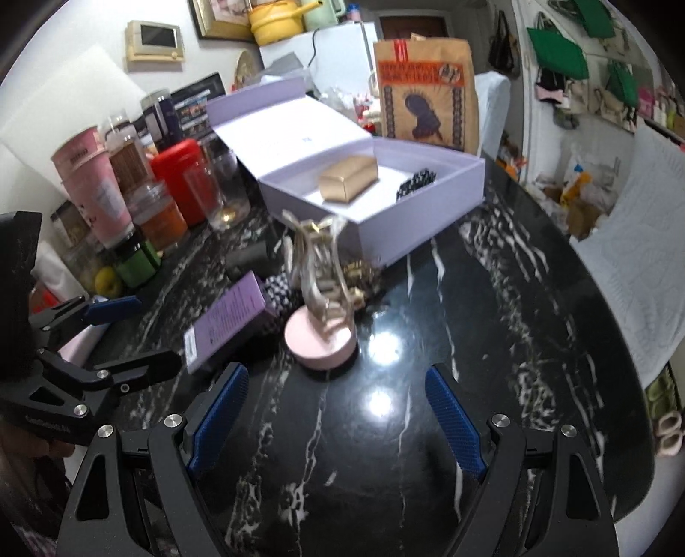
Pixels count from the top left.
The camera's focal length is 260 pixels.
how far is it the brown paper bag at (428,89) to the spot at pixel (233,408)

The distance from the brown paper bag at (428,89) to the spot at pixel (233,408) is 44.6 cm.

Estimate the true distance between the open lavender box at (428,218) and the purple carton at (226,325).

The distance of the open lavender box at (428,218) from the purple carton at (226,325) is about 21.1 cm.

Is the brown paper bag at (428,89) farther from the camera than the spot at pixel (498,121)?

no

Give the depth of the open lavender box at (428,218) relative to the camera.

Looking through the camera, the open lavender box at (428,218) is about 24.8 cm away.

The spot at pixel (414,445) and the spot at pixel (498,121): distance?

The vector from the spot at pixel (414,445) to the spot at pixel (498,121) has a length of 73.8 cm.

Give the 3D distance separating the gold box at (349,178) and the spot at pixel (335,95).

The segment joining the gold box at (349,178) and the spot at pixel (335,95) has a length of 37.0 cm.

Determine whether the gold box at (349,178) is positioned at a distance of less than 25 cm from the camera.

no

